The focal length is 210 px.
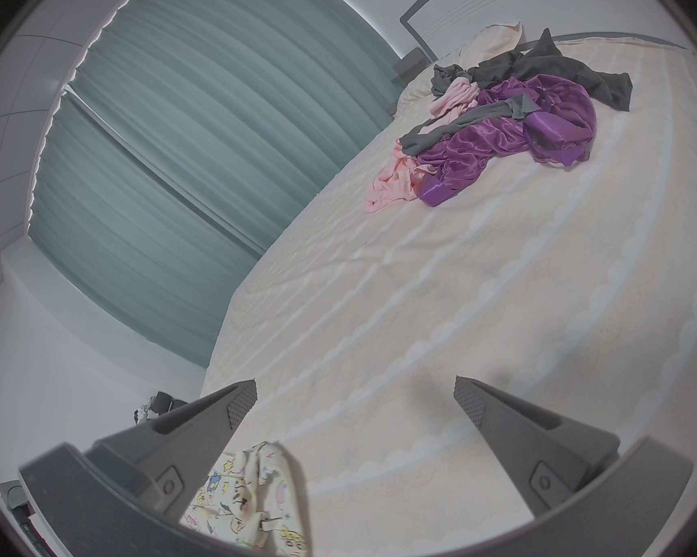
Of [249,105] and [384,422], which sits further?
[249,105]

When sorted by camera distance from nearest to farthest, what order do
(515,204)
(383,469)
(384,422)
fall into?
1. (383,469)
2. (384,422)
3. (515,204)

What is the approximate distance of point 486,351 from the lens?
143 millimetres

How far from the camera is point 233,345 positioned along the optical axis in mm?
655

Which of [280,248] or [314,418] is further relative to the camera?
[280,248]

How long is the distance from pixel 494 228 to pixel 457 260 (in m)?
0.056

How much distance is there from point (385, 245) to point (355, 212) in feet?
0.731

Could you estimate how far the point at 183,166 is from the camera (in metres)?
1.095

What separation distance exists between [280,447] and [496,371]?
0.929ft

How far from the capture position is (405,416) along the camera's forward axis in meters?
0.159

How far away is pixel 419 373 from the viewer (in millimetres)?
175

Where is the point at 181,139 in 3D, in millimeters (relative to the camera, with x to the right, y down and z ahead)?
(-1116, -927, 1006)

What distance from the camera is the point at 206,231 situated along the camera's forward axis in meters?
1.384

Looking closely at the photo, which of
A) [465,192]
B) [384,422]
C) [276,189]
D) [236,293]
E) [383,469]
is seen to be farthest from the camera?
[276,189]

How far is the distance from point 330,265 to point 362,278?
0.127 m

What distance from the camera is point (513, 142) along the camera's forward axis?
21.6 cm

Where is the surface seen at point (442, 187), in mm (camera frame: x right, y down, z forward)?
(136, -132, 275)

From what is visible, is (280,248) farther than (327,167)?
No

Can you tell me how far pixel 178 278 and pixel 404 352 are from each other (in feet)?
6.545

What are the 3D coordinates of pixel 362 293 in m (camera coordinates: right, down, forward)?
(0.021, 0.022, 0.305)

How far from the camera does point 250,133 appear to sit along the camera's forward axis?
1132 mm

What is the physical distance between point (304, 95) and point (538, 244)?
61.52 inches

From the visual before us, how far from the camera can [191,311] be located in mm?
1676
